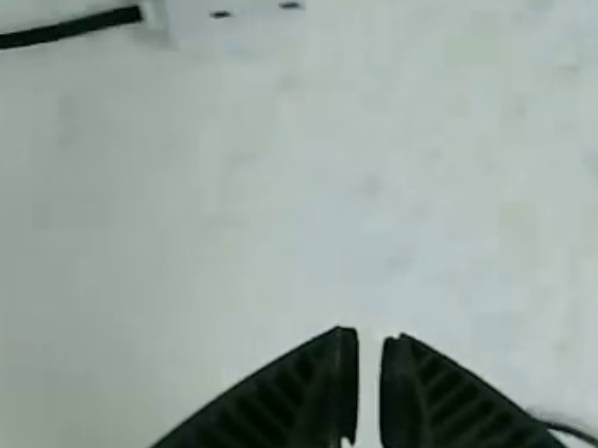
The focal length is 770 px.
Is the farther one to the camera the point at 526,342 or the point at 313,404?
the point at 526,342

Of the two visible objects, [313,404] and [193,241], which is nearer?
[313,404]

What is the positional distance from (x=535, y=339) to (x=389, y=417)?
0.559 feet

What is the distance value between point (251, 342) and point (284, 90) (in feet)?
0.29

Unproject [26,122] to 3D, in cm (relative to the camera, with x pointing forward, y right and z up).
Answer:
(27.0, -8.8, 3.3)

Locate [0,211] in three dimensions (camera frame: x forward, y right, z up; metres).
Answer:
(0.273, -0.097, 0.004)

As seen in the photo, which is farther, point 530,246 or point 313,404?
point 530,246

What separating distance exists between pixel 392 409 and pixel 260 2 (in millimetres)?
179

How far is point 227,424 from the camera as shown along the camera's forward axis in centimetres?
10.9

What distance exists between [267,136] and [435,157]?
0.192 ft

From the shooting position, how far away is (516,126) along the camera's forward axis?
0.876 ft

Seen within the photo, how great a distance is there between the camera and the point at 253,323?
27.7 cm

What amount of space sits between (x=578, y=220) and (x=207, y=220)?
0.432ft

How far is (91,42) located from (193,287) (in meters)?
0.09

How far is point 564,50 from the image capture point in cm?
26.4

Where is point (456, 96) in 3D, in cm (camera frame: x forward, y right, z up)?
(26.6, 5.4, 4.4)

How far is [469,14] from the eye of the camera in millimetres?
263

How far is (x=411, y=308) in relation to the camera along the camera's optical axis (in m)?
0.28

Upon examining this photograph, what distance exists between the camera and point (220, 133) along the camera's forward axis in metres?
0.27

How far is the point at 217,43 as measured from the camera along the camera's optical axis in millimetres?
266

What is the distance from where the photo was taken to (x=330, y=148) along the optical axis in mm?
270
